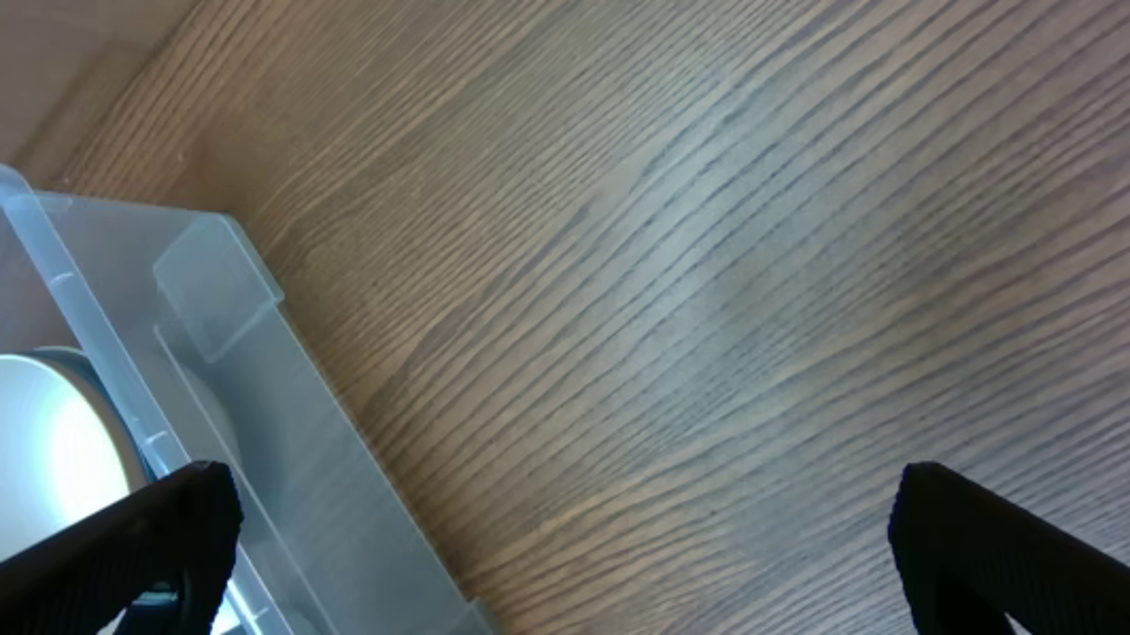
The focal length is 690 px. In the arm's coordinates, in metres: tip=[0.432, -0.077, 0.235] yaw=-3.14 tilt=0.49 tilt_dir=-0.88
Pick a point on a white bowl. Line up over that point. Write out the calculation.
White bowl: pixel (30, 464)
Spot straight below the gripper: (723, 299)
Offset right in the image ≈ -0.372 m
Offset up in the image ≈ -0.105 m
Image right, in the arm's axes = (cos(yaw), sin(yaw)) = (cos(-3.14), sin(-3.14)) = (-1.000, -0.002)
Image up, in the arm's axes = (-sin(yaw), cos(yaw)) = (0.002, -1.000)
Move = offset right × image right + offset up × image up = -0.372 × (-1.000, -0.002) + (-0.105) × (0.002, -1.000) = (0.372, 0.106) m
New position = tip + move = (0.432, -0.077) + (0.372, 0.106) = (0.804, 0.029) m
Distance to move = √(0.372² + 0.106²) = 0.387 m
Already lined up (within 0.02 m)? 0.387 ≥ 0.02, so no
